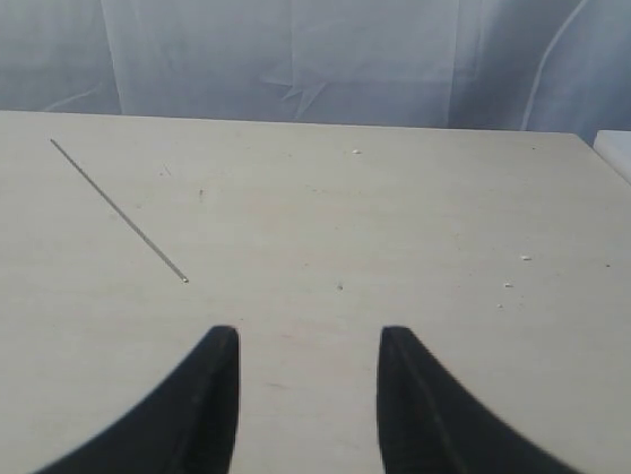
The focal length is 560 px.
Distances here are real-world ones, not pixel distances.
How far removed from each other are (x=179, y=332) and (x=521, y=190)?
1.221ft

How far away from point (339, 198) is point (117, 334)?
0.805ft

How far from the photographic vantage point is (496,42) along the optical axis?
0.716 meters

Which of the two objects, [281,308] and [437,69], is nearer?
[281,308]

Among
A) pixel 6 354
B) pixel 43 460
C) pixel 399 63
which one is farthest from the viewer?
pixel 399 63

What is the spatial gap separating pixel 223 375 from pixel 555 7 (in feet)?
2.450

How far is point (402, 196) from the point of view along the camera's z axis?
0.541 meters

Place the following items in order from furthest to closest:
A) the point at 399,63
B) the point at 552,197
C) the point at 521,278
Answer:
the point at 399,63 > the point at 552,197 > the point at 521,278

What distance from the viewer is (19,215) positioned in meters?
0.473

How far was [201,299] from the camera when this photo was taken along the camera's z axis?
1.320 ft

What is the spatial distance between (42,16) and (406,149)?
472 mm

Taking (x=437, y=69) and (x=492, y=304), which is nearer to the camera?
(x=492, y=304)

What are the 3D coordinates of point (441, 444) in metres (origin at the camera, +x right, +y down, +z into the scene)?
(0.017, 0.028, 0.077)

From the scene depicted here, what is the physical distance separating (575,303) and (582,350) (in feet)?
0.163

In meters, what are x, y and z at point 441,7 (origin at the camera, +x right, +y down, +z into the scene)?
(0.156, -0.285, 0.688)

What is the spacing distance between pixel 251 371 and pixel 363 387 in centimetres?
7.0

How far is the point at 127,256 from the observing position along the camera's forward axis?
0.438m

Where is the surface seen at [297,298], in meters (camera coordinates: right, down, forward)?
(-0.013, 0.045, 0.410)

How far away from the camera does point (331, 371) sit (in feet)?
1.167

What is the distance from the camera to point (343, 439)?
1.039ft

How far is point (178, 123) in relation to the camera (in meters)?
0.649

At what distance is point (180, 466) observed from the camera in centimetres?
6.9
